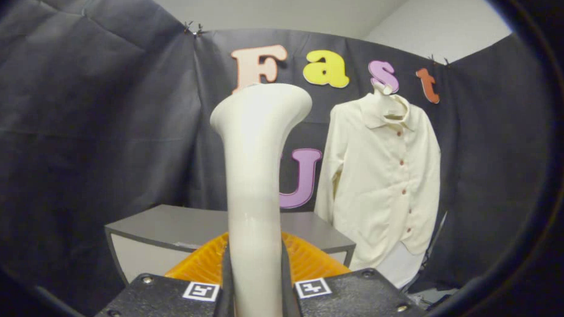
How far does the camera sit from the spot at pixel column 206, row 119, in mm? about 803 mm
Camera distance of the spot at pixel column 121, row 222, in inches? about 13.6 in
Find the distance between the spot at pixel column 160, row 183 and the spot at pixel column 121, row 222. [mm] about 264 mm
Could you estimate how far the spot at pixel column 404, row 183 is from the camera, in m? about 0.529 m
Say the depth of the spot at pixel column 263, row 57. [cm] about 85.2 cm
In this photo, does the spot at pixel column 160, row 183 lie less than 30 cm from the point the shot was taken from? no
